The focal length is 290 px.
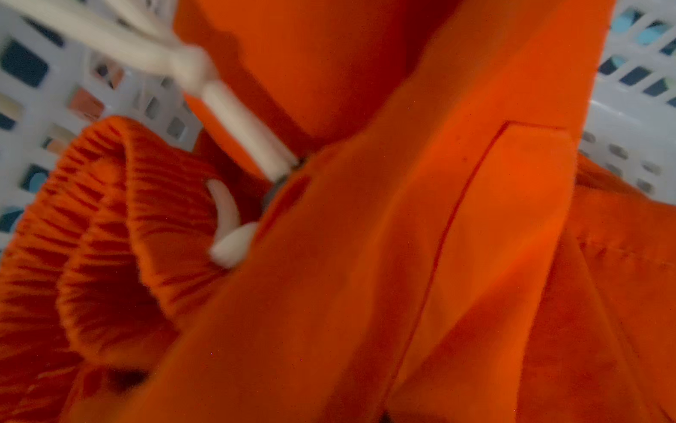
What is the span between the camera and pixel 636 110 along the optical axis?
0.137 meters

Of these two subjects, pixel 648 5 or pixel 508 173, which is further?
pixel 648 5

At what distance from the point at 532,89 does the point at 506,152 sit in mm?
15

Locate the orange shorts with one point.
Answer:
(358, 269)

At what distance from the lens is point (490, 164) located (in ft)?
0.256

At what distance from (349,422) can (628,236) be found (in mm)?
137

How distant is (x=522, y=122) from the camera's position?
7.8 cm

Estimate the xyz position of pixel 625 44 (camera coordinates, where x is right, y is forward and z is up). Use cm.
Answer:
(11.0, 12.5, 6.0)

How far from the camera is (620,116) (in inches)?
5.50

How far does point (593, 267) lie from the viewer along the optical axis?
12.0 cm

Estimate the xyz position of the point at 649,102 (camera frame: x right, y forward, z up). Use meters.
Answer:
(0.127, 0.134, 0.042)

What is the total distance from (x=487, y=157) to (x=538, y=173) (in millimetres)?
15

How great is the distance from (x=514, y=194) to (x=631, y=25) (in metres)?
0.098

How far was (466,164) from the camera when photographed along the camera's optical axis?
76 mm

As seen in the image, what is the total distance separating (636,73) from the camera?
134mm

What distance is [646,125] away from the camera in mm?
138

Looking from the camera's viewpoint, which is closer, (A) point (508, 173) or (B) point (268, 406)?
(B) point (268, 406)
